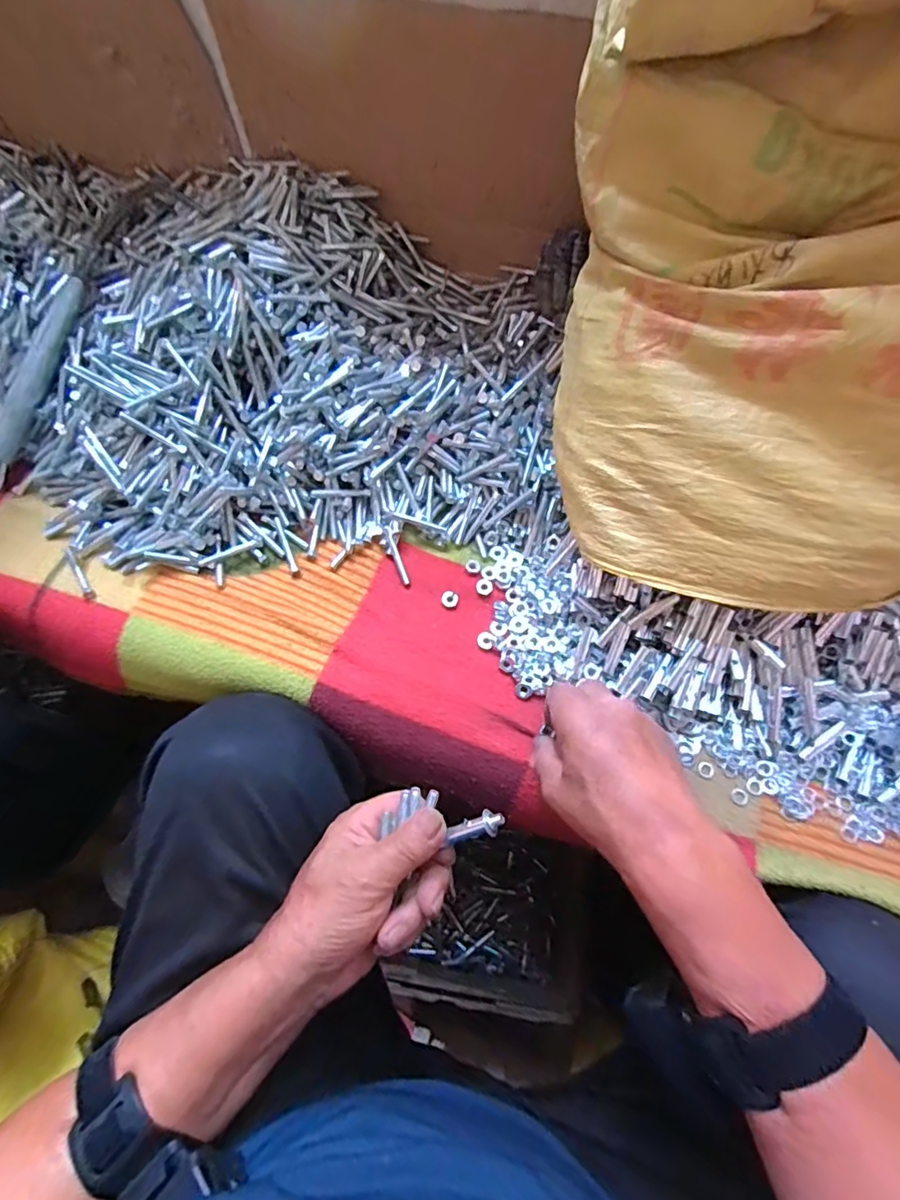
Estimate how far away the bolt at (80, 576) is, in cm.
48.1
